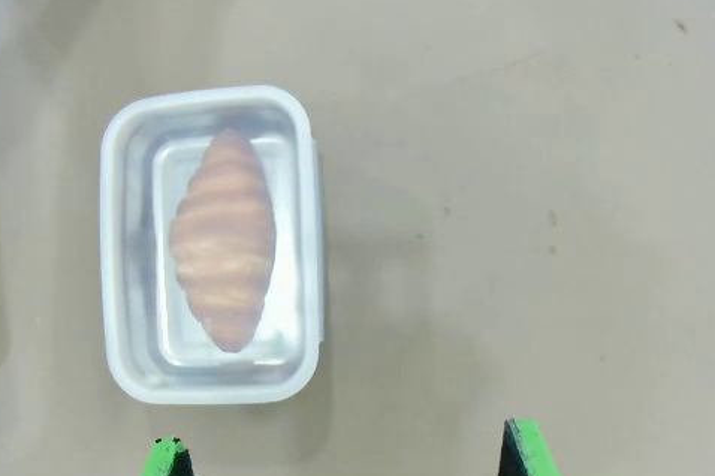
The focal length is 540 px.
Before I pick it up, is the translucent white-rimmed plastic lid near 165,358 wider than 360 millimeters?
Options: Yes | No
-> No
